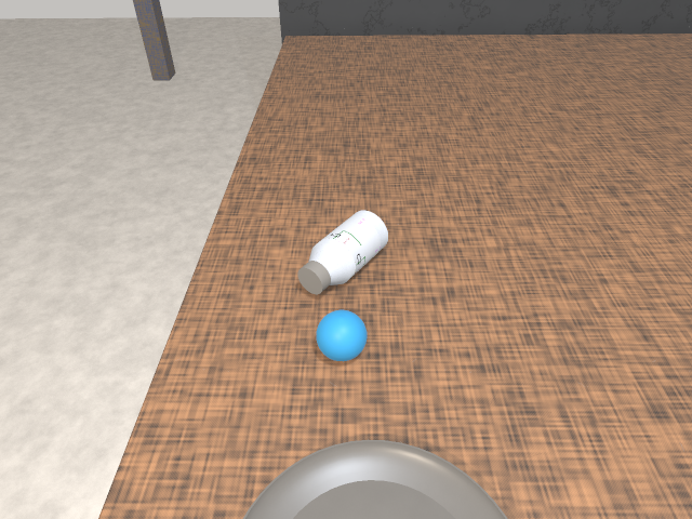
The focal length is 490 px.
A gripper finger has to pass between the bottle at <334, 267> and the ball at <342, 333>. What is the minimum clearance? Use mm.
39
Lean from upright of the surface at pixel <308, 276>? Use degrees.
1
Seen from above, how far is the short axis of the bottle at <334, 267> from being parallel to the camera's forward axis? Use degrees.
54
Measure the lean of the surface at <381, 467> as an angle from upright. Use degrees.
69
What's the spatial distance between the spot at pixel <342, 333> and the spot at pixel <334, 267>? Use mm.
88
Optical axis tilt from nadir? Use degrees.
51
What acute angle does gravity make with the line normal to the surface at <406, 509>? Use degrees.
0
